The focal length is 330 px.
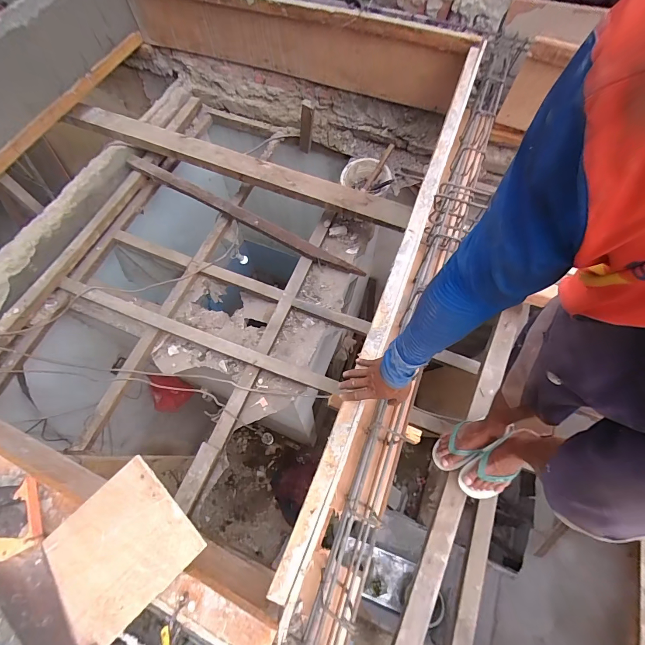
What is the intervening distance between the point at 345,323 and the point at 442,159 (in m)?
0.737

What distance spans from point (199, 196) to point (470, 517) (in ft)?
5.928

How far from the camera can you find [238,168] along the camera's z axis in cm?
158.7

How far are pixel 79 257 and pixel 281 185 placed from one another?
1.038 m

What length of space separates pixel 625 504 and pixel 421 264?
786 millimetres

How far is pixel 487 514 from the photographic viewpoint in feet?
3.883

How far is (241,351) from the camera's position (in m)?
1.386

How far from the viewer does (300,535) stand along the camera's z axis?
63.1 centimetres

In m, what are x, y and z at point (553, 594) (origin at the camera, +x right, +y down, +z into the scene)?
(0.953, 1.123, 1.422)

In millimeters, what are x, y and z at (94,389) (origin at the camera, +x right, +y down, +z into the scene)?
(-1397, 409, 1996)

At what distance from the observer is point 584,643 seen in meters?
1.223

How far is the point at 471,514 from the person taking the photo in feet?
3.946

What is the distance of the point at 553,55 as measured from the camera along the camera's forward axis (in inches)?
48.05

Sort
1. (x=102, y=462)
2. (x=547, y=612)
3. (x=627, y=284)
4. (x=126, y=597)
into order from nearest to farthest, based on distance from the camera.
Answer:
(x=627, y=284)
(x=126, y=597)
(x=102, y=462)
(x=547, y=612)

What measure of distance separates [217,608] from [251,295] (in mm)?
1205

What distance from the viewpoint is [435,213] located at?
3.526 feet

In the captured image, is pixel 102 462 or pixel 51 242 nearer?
pixel 102 462

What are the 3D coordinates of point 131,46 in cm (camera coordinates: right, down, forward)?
(-107.8, -155.4, 183.2)

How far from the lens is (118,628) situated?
559 mm

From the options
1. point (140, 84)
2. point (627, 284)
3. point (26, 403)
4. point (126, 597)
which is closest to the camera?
point (627, 284)

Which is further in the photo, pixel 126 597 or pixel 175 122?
pixel 175 122

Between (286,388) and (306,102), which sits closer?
(286,388)

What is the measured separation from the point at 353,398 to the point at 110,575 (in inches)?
21.18
